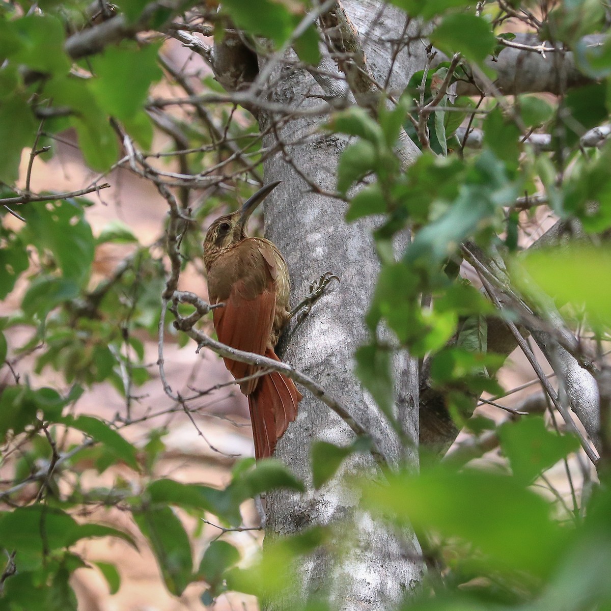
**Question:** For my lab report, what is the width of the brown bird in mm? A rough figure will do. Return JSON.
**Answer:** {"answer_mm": 74}

